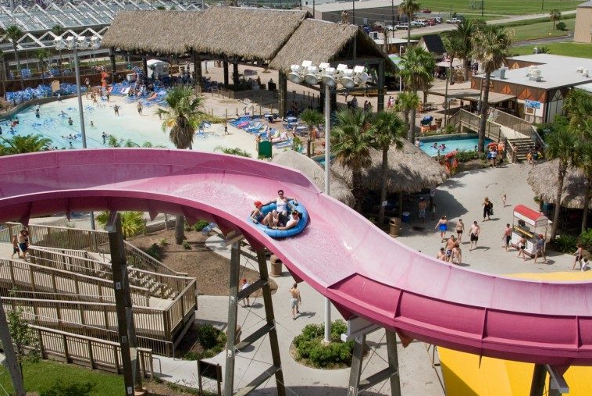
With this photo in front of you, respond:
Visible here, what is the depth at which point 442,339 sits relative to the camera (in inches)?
458

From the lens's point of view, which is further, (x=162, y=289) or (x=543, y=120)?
(x=543, y=120)

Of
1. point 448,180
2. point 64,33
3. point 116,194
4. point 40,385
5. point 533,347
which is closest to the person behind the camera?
point 533,347

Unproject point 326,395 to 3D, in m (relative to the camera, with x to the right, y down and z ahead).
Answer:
(0.85, 5.45, 19.50)

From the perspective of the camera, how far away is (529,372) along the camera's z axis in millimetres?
17393

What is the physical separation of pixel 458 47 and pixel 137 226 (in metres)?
30.5

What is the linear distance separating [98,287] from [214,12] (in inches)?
1531

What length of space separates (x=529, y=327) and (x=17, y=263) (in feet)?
57.6

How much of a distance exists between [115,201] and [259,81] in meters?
44.4

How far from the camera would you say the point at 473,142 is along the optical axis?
45689 mm

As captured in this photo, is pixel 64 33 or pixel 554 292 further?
pixel 64 33

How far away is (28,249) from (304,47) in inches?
1069

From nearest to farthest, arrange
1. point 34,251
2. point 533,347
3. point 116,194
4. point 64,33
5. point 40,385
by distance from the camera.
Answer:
point 533,347 → point 116,194 → point 40,385 → point 34,251 → point 64,33

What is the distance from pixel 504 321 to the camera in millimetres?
11153

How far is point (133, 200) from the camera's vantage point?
16926 mm

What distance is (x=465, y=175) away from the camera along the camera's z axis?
38.6m

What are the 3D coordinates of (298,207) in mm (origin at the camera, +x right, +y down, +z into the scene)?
(57, 203, 15332)

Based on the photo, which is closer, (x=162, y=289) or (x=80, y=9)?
(x=162, y=289)

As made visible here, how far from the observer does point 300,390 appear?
1974 cm

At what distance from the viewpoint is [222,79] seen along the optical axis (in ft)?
224

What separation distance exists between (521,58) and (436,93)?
11.7 metres

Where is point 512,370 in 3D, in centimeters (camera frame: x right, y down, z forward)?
(526, 419, 1730)

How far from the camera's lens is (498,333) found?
11192 millimetres
